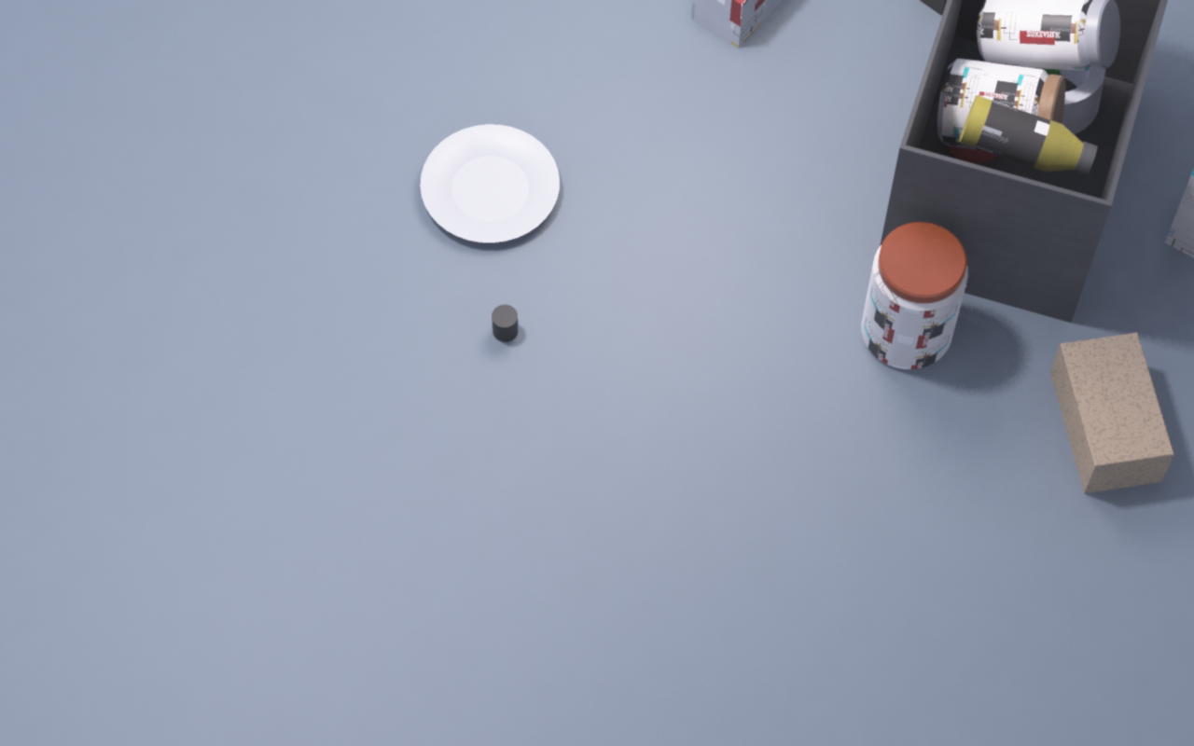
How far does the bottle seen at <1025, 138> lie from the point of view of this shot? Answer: 246 centimeters
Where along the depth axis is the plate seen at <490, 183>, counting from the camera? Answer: 266 centimeters
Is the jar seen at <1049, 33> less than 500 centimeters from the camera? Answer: yes
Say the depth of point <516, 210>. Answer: 264 centimeters
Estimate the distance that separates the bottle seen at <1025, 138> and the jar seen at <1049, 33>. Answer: 13 centimeters
